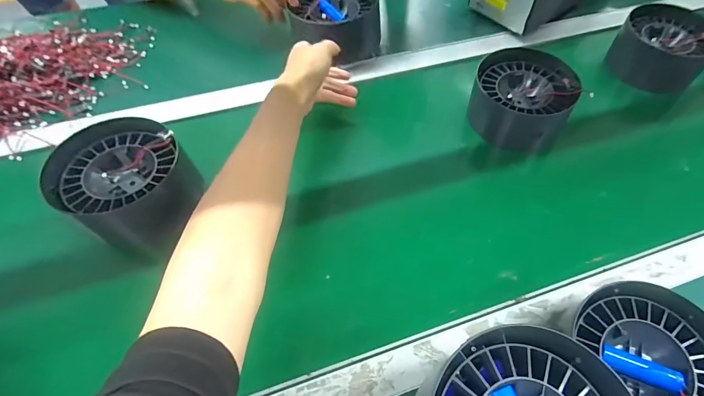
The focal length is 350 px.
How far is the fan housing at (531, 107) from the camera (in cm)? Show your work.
Opposite edges: (469, 99), (578, 99)
Physical span ≈ 16.4 cm
Span in the image = 578 - 469 = 109 px
Depth = focal length × physical span / span in the image = 350 × 16.4 / 109 = 52.7 cm
